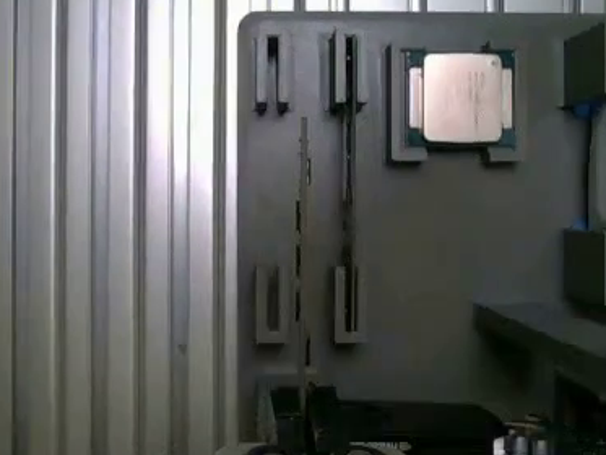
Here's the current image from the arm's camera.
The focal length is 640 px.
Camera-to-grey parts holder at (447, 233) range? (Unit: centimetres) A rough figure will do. 32
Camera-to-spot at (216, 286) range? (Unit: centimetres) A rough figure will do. 32
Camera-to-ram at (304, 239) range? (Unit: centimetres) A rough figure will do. 31
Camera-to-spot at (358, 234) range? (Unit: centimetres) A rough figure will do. 32
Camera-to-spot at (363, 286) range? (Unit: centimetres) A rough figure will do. 30
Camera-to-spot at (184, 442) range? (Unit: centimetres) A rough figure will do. 32
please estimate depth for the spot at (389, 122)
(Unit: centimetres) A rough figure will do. 31
